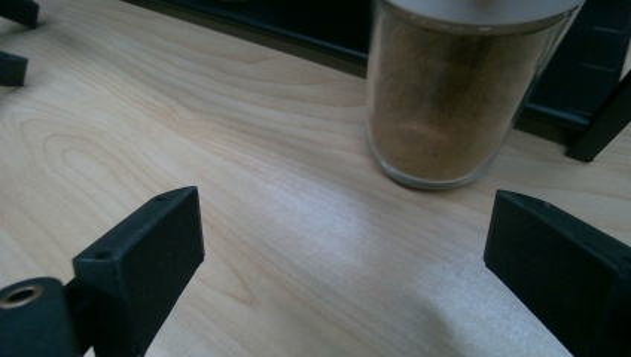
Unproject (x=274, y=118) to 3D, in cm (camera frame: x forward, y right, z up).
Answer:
(16.5, -2.1, 3.1)

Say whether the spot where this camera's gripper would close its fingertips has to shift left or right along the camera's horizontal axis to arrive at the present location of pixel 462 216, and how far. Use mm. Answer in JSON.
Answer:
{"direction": "right", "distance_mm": 49}

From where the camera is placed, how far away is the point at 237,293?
120 millimetres

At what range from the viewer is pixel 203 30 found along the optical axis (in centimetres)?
21.7

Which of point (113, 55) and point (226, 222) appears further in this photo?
point (113, 55)

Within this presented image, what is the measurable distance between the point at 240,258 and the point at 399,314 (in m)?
0.063

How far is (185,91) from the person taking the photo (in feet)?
0.598

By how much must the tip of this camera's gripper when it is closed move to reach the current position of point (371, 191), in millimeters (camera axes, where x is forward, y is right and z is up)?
(24, 15, 1)

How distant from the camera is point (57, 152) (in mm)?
167

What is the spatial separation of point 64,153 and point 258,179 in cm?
10.7

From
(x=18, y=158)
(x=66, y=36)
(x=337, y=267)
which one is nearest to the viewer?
(x=337, y=267)

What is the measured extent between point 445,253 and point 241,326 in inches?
3.09

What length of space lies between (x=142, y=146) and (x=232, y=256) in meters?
0.080

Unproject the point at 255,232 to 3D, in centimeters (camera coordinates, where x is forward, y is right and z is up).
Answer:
(13.2, -2.4, -2.2)

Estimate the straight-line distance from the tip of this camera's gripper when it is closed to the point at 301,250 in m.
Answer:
0.029

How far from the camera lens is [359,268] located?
0.120m

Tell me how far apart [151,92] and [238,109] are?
0.186 feet

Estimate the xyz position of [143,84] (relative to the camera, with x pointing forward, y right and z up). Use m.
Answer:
(0.190, -0.101, 0.056)

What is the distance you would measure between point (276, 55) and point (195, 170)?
87 millimetres

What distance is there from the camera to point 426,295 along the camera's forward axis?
0.113 m

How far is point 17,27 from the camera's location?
256mm

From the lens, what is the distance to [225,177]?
0.486ft

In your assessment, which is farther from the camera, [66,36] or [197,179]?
[66,36]

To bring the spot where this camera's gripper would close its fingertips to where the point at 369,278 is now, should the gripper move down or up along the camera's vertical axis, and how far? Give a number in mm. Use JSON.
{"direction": "down", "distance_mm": 30}

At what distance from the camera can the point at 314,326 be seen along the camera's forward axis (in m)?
0.111

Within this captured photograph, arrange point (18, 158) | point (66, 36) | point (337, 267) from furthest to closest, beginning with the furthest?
point (66, 36) > point (18, 158) > point (337, 267)
